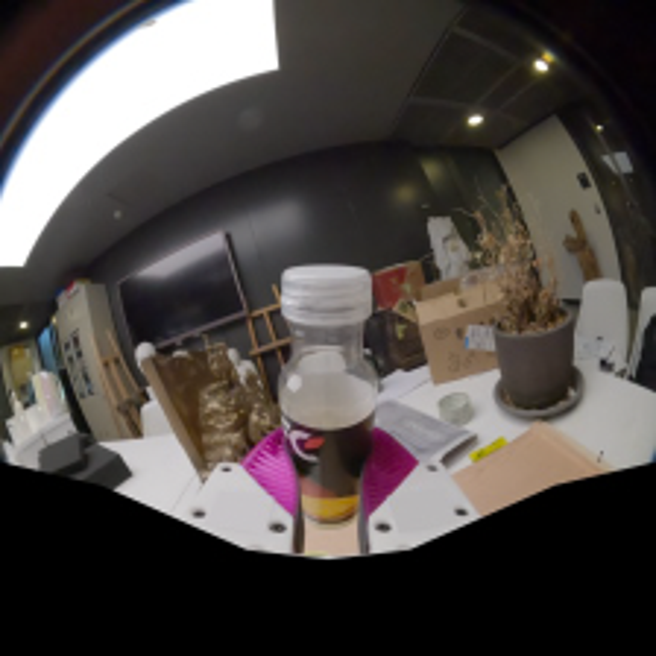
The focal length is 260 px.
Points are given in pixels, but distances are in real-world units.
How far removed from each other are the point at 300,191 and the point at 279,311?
1242 millimetres

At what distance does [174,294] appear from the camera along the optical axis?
2220 mm

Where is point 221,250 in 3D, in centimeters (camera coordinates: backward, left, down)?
(-223.5, 104.5, -73.3)

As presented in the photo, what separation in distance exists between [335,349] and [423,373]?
91.6 cm

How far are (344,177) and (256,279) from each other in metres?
1.408

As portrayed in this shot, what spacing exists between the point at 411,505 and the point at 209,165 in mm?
2659

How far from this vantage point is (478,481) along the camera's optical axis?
33.2 centimetres

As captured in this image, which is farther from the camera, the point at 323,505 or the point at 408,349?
the point at 408,349

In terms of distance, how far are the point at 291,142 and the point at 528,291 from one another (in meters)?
2.470

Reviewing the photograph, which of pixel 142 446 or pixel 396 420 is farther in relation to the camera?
pixel 142 446

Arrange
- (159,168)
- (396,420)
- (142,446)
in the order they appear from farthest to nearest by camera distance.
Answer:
(159,168) > (142,446) > (396,420)

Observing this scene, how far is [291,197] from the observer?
2.332 meters

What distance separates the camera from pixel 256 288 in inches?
93.08

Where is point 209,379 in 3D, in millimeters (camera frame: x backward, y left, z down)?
(-744, 385, 169)

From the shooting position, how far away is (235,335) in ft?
7.840

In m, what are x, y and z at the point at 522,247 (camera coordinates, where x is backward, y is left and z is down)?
(-0.472, -0.478, -0.196)

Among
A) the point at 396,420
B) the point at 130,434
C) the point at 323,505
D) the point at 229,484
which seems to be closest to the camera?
the point at 229,484

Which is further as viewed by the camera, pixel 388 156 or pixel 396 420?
pixel 388 156

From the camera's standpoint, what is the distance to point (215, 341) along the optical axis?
2.373 meters

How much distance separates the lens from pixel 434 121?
1.984 meters

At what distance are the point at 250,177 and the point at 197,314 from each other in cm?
153.0

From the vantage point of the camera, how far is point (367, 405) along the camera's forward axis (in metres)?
0.104

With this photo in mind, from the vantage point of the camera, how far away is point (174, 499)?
48.9 cm
